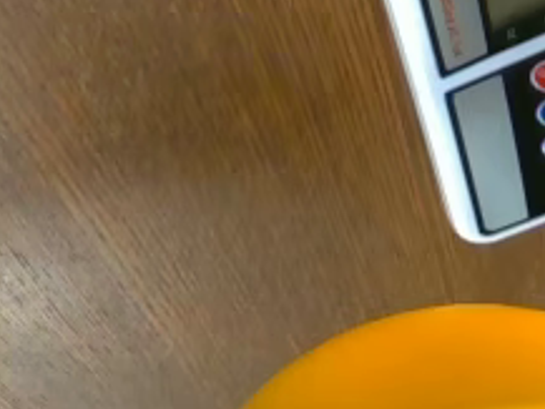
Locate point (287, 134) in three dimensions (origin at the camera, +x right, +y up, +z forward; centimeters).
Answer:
(0.4, 2.1, 25.0)

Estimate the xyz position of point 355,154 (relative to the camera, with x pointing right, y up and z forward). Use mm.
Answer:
(26, 16, 264)

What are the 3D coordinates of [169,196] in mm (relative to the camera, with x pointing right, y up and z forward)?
(-32, 2, 250)

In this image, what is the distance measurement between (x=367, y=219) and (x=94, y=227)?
9.5 cm

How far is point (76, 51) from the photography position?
210 millimetres

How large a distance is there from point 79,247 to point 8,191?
3.1 centimetres

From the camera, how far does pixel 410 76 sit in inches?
9.38

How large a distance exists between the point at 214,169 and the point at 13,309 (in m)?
0.080

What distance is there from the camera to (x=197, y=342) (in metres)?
0.297

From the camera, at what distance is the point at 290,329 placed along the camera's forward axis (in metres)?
0.308

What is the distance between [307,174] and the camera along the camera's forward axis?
263mm

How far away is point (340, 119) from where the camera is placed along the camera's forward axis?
0.253m

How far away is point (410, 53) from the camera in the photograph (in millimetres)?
230

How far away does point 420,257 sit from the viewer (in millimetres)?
306

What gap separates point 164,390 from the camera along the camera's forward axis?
30.7 centimetres

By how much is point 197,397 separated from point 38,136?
139 mm
